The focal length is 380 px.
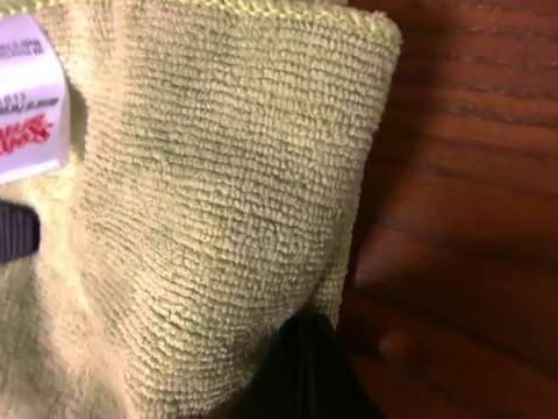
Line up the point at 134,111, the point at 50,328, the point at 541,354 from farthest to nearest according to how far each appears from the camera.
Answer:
the point at 50,328
the point at 134,111
the point at 541,354

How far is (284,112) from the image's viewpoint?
0.084 metres

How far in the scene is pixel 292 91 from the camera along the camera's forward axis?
0.272ft

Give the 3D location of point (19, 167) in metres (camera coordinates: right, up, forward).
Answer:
(-0.082, 0.014, 0.125)

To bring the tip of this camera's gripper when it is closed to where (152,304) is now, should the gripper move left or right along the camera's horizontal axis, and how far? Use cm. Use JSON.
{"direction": "left", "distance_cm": 3.6}

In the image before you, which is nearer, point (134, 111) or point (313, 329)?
point (313, 329)

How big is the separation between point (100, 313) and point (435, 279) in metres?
0.095

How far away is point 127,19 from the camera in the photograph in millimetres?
106

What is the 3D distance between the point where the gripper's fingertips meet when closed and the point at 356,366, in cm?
1.5

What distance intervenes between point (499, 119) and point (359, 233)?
0.142 feet

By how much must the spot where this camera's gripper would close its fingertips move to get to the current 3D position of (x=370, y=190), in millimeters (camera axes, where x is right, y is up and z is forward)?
(18, 39, 2)

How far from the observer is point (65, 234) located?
12.8cm

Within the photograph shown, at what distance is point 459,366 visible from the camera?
0.086 metres

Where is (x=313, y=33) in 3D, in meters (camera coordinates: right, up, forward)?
(0.008, 0.038, 0.080)

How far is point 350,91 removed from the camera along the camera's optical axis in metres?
0.081

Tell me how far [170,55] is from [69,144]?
5.5cm

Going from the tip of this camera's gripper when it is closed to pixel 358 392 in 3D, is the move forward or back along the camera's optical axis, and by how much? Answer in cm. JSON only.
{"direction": "back", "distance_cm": 3.6}

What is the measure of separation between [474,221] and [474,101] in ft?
0.096

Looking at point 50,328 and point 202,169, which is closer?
point 202,169

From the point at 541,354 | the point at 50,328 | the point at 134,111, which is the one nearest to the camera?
the point at 541,354

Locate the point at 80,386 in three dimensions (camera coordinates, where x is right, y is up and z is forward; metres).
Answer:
(-0.063, -0.057, 0.125)

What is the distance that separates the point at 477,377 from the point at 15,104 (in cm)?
15.2

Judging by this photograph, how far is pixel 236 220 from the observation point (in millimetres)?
84

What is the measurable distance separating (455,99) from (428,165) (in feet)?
0.058

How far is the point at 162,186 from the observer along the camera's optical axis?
0.096 meters

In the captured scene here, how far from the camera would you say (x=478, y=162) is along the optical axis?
0.087 meters

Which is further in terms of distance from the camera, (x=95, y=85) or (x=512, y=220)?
(x=95, y=85)
